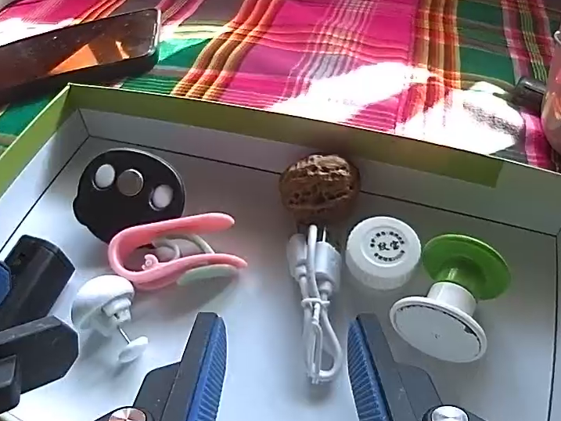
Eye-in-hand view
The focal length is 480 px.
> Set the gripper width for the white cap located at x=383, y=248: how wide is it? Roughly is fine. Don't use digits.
three centimetres
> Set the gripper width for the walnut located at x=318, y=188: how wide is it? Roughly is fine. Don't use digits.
three centimetres
